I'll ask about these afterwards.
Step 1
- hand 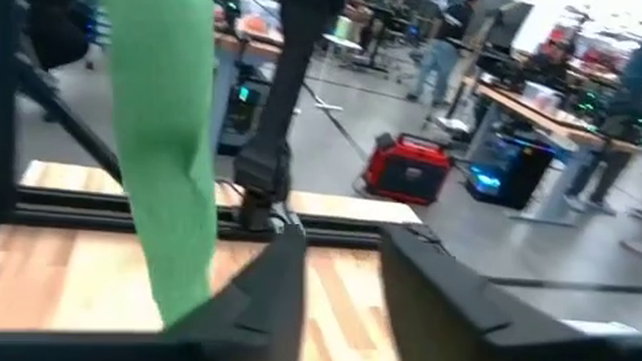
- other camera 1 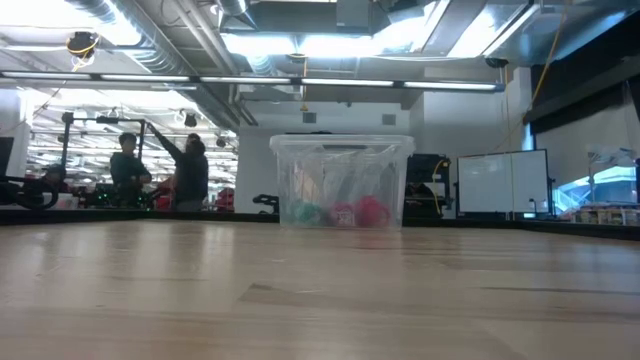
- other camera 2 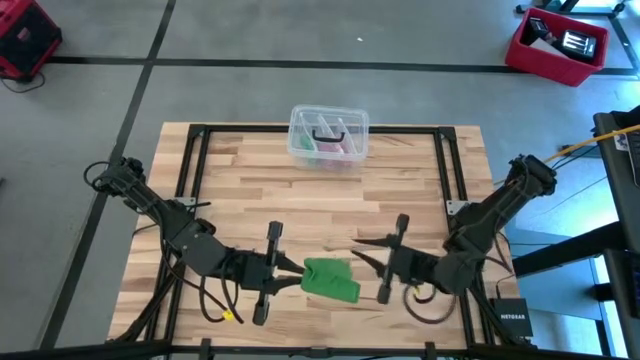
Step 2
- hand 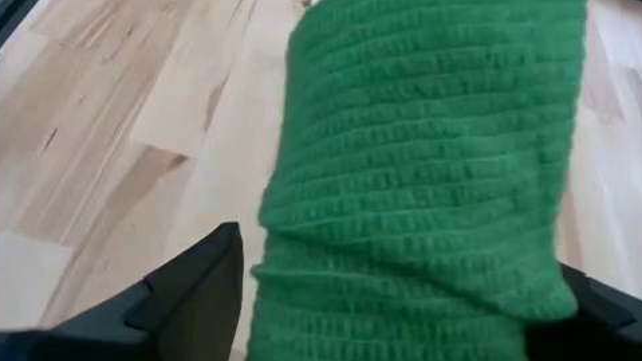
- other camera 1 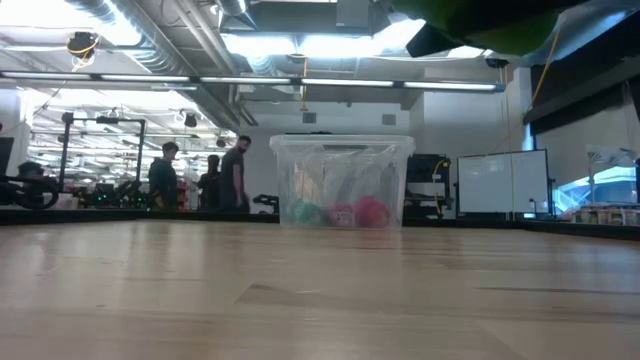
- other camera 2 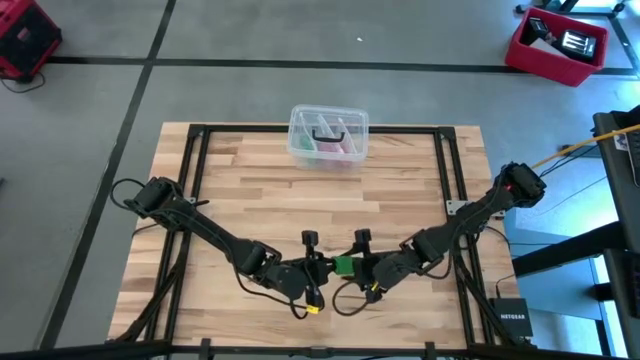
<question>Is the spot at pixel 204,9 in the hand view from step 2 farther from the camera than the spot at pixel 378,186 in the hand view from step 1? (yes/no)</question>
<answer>No.</answer>
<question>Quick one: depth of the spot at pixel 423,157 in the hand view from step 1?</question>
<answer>Approximately 2.91 m.</answer>
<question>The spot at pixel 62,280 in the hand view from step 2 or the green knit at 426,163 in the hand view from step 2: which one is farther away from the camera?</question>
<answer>The spot at pixel 62,280 in the hand view from step 2.</answer>
